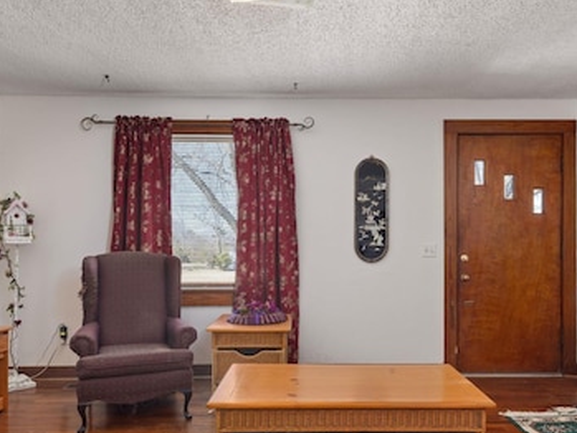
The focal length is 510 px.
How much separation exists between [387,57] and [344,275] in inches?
71.8

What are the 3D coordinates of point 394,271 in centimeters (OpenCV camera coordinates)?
(94, 50, 444)

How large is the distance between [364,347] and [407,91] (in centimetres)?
221

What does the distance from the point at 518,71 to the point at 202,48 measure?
2.29 meters

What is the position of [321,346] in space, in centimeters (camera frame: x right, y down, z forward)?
(29, 115, 440)

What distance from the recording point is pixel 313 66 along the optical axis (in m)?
3.83

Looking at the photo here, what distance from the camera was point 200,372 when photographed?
172 inches

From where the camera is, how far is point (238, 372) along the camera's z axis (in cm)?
264

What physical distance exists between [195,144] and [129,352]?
78.5 inches

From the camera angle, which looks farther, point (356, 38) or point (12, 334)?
point (12, 334)

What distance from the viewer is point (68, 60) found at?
3785 mm

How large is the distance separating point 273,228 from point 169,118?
4.28 ft

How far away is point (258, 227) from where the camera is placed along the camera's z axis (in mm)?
4393

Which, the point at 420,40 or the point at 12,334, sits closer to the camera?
the point at 420,40

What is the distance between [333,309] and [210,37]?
7.81 feet

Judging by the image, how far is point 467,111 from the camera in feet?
15.0

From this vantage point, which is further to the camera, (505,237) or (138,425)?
(505,237)

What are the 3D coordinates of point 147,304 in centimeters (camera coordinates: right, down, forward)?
(-105, 67, 385)

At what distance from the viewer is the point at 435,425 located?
2.06 meters

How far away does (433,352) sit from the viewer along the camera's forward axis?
437 cm

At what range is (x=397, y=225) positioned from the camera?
14.7ft
